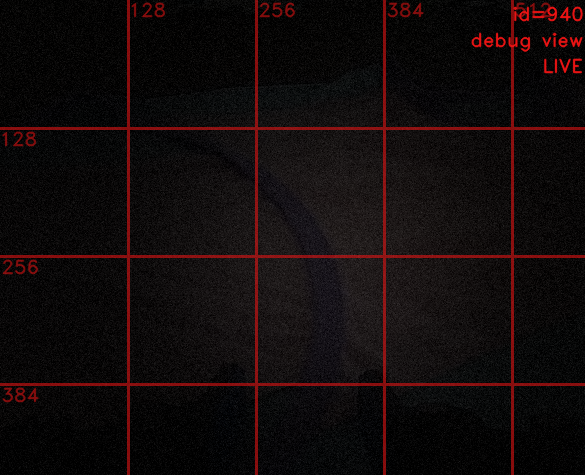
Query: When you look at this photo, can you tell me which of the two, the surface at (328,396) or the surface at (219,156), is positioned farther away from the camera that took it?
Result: The surface at (219,156).
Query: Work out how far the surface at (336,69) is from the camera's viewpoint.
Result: Approximately 42.1 centimeters.
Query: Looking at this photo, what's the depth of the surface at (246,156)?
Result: Approximately 28.4 centimeters.
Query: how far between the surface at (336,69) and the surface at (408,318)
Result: Approximately 27.5 centimeters.
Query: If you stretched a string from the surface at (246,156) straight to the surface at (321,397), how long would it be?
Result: Approximately 15.2 centimeters.
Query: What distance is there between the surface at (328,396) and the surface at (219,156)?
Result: Approximately 15.2 centimeters.
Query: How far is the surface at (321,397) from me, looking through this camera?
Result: Approximately 16.8 centimeters.
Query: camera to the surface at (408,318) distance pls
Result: Approximately 20.0 centimeters.
